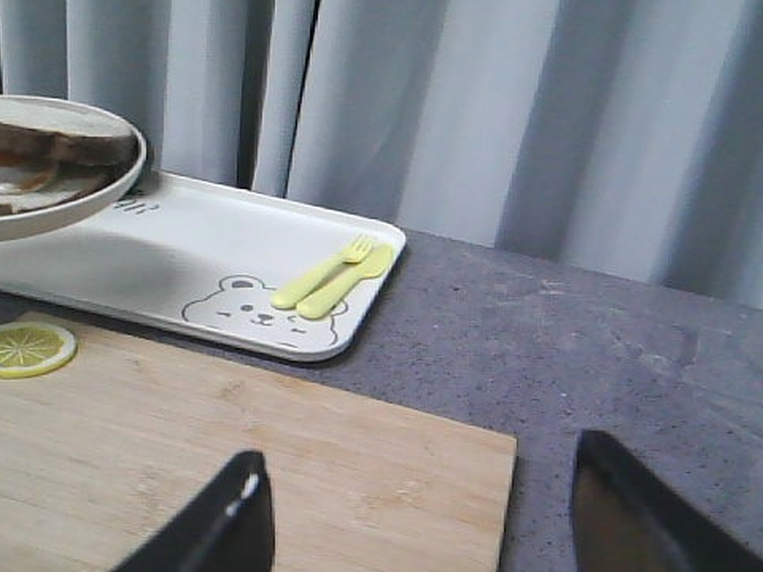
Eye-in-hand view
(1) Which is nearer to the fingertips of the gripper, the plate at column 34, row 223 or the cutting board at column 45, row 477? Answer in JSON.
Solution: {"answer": "cutting board"}
